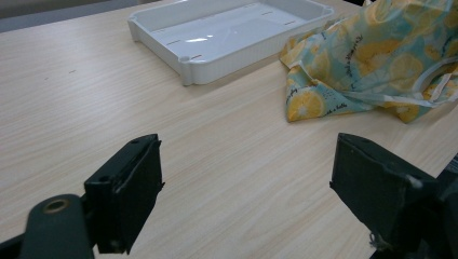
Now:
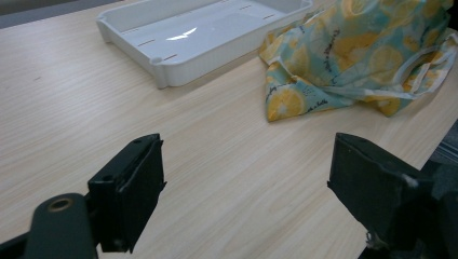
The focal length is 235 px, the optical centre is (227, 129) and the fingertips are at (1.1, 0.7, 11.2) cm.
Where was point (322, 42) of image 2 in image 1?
[344, 48]
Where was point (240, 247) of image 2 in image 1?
[260, 235]
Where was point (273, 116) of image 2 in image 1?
[293, 116]
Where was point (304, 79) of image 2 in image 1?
[324, 83]
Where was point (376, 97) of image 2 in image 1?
[395, 103]
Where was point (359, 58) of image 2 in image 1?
[379, 65]
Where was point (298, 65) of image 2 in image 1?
[319, 69]
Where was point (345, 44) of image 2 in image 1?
[366, 50]
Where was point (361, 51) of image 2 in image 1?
[382, 57]
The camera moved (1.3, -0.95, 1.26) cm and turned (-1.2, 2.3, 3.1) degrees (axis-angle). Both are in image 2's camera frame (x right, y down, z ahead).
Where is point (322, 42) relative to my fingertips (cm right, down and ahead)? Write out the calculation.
In image 1: (344, 48)
Lens distortion: small
Corrected for the turn = (344, 48) rotated by (1.2, -2.3, -3.1) degrees = (329, 38)
Parallax in x = 329 - 322 = 7 px, too small to triangulate
Estimated depth ≈ 25.3 cm
Right of the camera = (x - centre x) * depth / focal length = (322 - 227) * 25.3 / 235 = 10.2 cm
Down from the camera = (y - centre y) * depth / focal length = (42 - 129) * 25.3 / 235 = -9.4 cm
From the fingertips = (right, down, depth) - fingertips = (10.2, -9.4, 25.3) - (1.1, 0.7, 11.2) = (9.1, -10.1, 14.1) cm
Would the fingertips close on that exact spot? no
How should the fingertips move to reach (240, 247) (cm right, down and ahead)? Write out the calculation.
In image 1: (260, 235)
Lens distortion: small
Corrected for the turn = (260, 235) rotated by (1.2, -2.3, -3.1) degrees = (256, 227)
Parallax in y = 227 - 247 = -20 px
Pixels from centre = 227 - 129 = 98 px
Depth = (focal length * move down - pixels from centre * move ahead) / parallax = (235 * (-0.95) - 98 * 1.26) / (-20) = (-223.25 - 123.48) / (-20) = -346.73 / (-20) = 17.3 cm
Right of the camera = (x - centre x) * depth / focal length = (240 - 227) * 17.3 / 235 = 1.0 cm
Down from the camera = (y - centre y) * depth / focal length = (247 - 129) * 17.3 / 235 = 8.7 cm
From the fingertips = (right, down, depth) - fingertips = (1.0, 8.7, 17.3) - (1.1, 0.7, 11.2) = (-0.1, 8.0, 6.1) cm
Would the fingertips close on that exact spot? no
